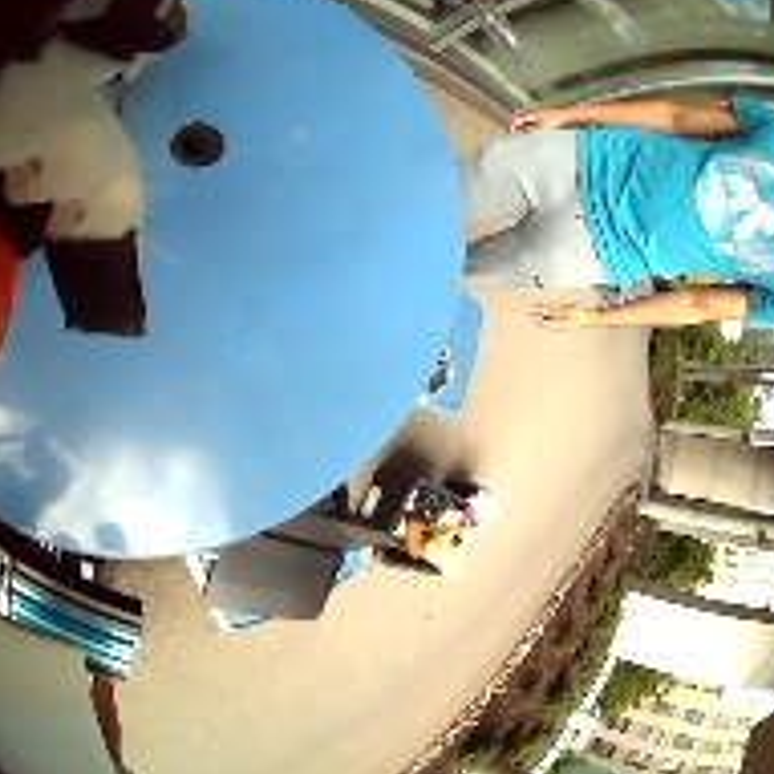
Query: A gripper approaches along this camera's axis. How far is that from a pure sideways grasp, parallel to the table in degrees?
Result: 52°
